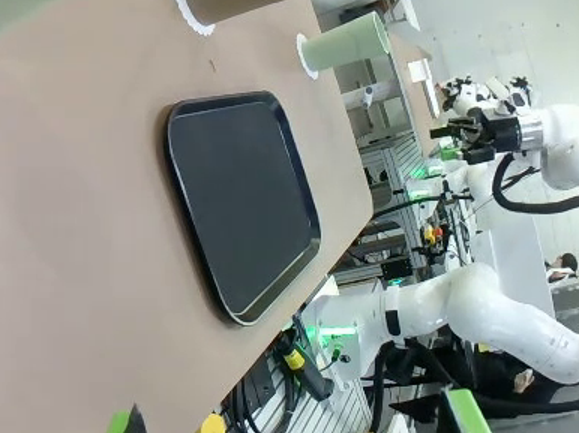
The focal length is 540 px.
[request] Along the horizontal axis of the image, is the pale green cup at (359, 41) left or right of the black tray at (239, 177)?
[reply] right
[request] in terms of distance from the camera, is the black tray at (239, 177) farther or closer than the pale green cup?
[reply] closer
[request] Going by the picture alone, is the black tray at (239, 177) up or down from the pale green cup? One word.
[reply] down
